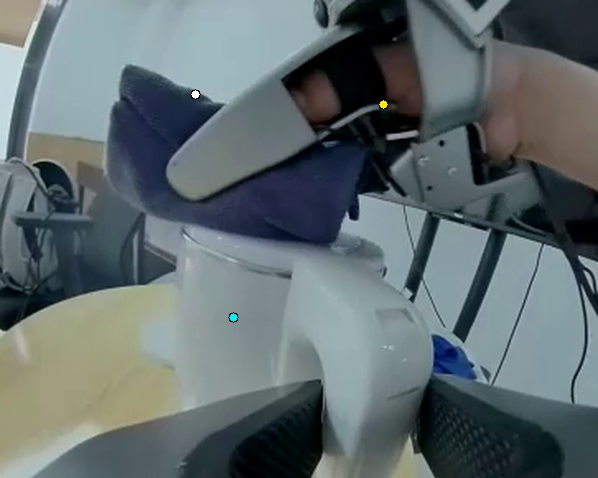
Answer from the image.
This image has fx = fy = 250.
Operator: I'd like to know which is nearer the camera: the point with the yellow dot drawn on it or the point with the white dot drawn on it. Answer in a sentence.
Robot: Between the point with the yellow dot drawn on it and the point with the white dot drawn on it, the one closer to the camera is the point with the yellow dot drawn on it.
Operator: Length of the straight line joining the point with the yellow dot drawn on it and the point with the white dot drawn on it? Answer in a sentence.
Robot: The distance of the point with the yellow dot drawn on it from the point with the white dot drawn on it is about 10.3 cm.
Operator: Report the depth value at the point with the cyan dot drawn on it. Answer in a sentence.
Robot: The distance between the lens and the point with the cyan dot drawn on it is 10.7 cm.
